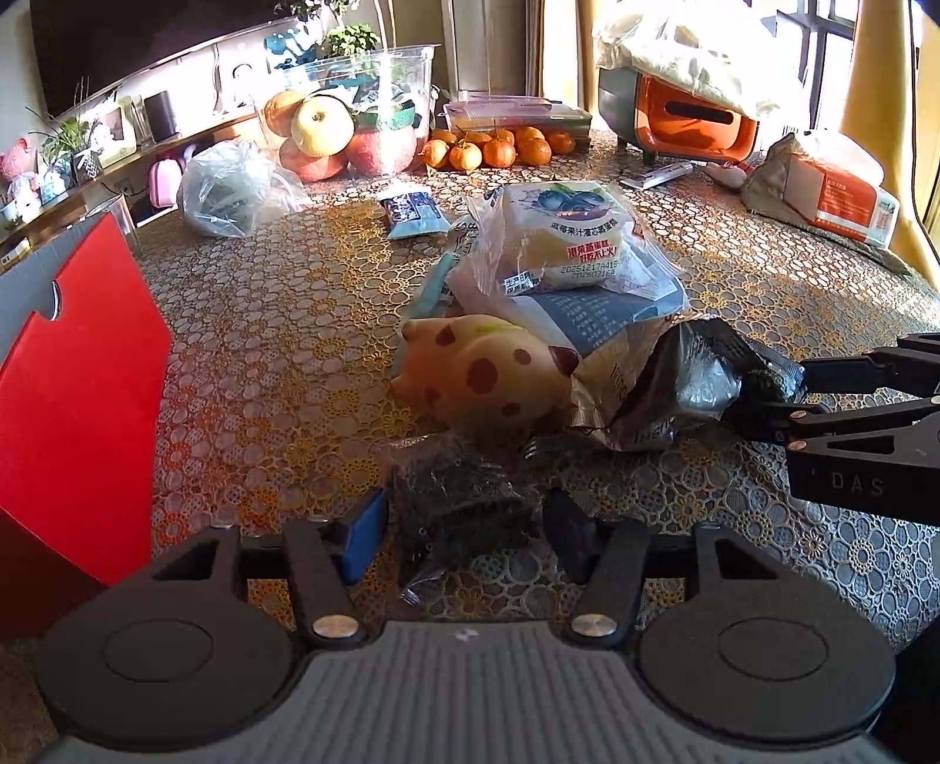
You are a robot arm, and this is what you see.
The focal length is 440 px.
**Width of the spotted soft toy seen at x=474, y=372 please. In mm, please. Digits only.**
44

**the red box seen at x=89, y=343 or the fruit container seen at x=363, y=110 nearer to camera**
red box

**From this vantage point, how far off is the spotted soft toy seen at x=474, y=372 in mm? Digits only.**
155

